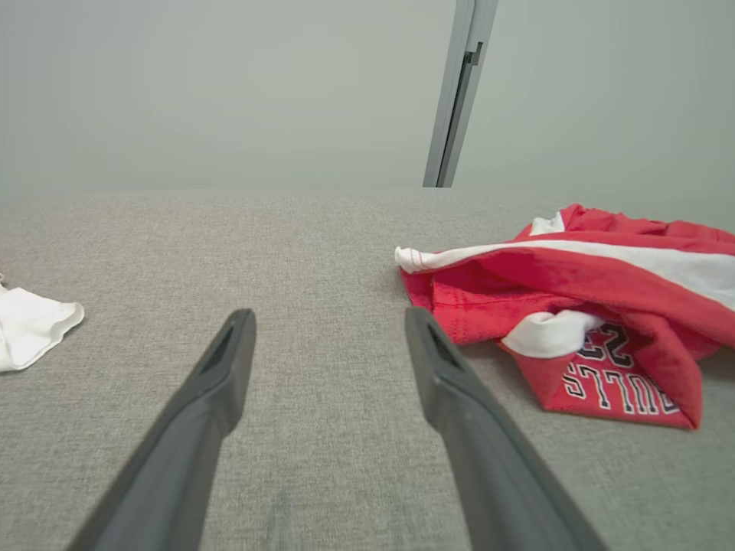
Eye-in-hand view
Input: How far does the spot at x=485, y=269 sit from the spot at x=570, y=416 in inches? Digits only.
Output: 3.5
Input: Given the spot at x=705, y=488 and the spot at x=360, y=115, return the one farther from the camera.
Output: spot at x=360, y=115
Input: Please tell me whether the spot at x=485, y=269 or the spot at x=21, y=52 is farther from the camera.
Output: spot at x=21, y=52
